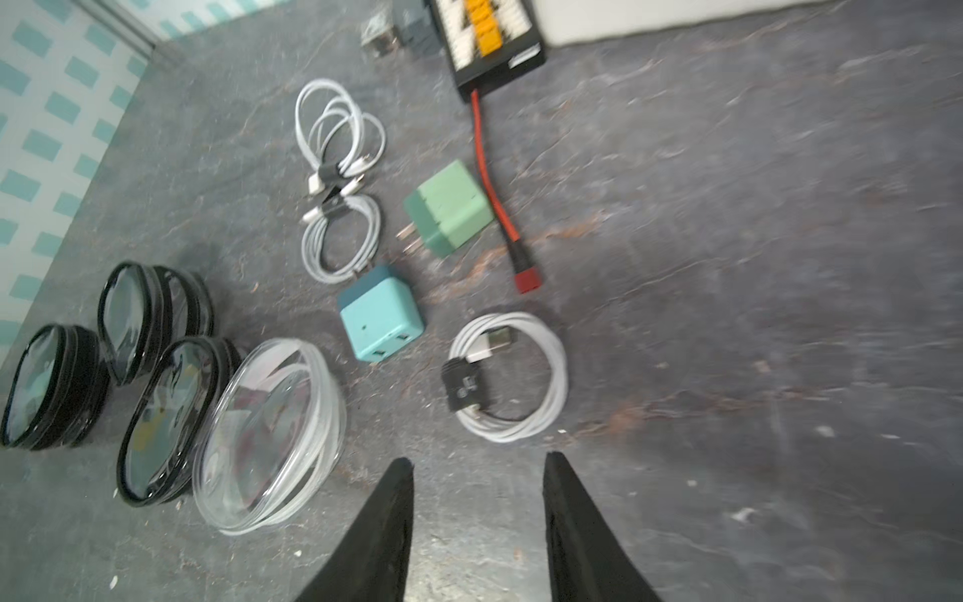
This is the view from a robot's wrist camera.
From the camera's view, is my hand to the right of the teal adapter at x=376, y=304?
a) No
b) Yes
b)
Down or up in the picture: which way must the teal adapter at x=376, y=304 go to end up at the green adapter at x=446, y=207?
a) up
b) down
a)
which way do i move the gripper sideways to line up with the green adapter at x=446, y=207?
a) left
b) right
a)
